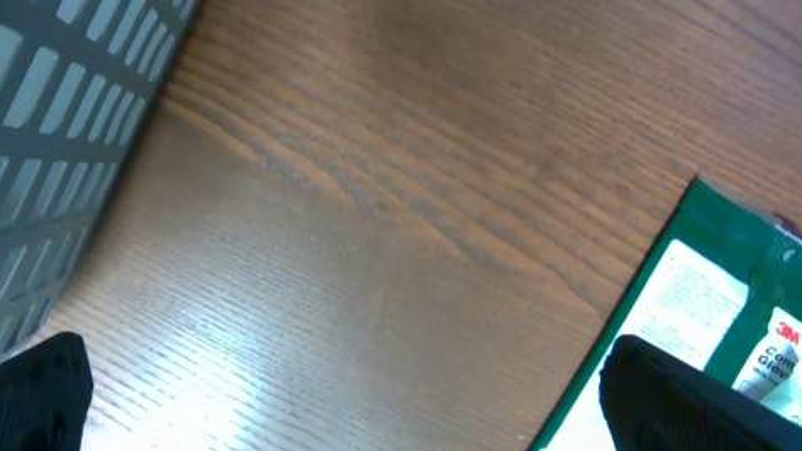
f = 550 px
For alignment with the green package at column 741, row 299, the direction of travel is right.
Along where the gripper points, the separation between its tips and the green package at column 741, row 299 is 7.3 inches.
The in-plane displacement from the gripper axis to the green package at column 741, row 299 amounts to 9.3 inches right and 5.4 inches down.
